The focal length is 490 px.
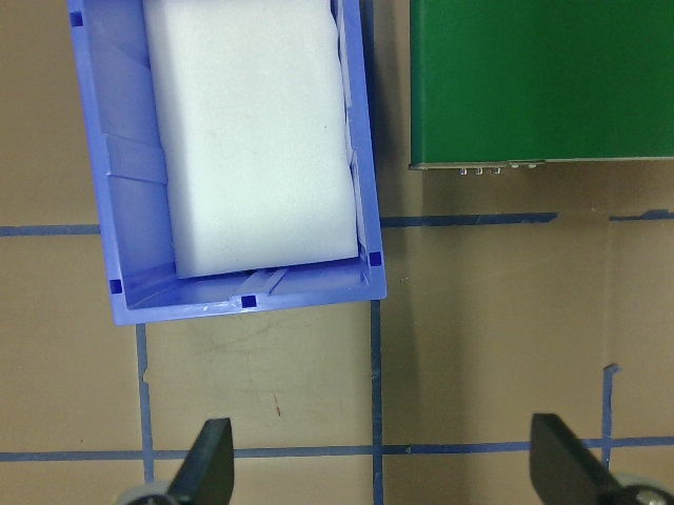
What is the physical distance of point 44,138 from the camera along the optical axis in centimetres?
48.4

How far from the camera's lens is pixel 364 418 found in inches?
20.06

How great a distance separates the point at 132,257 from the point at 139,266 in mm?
12

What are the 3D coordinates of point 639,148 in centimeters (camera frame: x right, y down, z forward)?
(25.2, -8.8, 41.1)

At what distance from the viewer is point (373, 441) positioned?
0.512 meters

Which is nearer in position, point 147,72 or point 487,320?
point 147,72

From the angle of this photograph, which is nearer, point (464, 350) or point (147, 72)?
point (147, 72)

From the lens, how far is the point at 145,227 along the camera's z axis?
40.5 centimetres

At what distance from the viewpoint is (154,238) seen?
416mm

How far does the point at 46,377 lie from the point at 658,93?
2.103 feet

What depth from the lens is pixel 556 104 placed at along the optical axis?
40.8 cm

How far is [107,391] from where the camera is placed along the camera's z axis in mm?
511

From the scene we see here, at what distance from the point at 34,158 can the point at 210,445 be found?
18.75 inches

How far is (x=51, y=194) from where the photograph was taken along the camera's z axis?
1.606 feet

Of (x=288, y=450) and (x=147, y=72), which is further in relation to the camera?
(x=288, y=450)

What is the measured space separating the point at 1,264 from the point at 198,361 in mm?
224

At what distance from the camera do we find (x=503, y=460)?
0.512 meters

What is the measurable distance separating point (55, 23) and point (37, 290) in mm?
266

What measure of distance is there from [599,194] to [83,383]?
562 mm

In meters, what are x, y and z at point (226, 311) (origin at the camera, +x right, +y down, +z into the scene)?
(-0.084, 0.043, 0.358)

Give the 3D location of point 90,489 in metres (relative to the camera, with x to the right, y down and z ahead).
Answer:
(-0.270, 0.255, 0.522)
